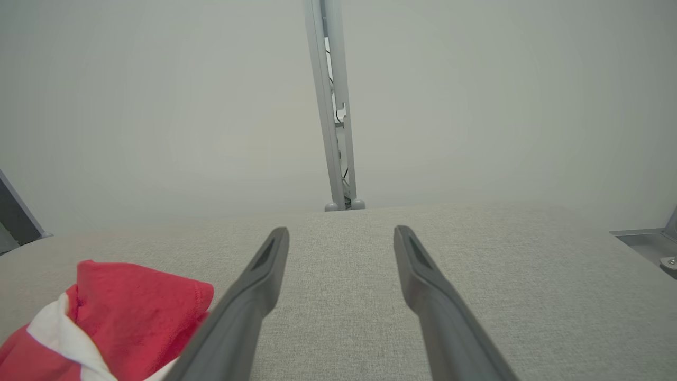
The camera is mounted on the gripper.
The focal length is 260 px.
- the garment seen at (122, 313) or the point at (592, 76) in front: garment seen at (122, 313)
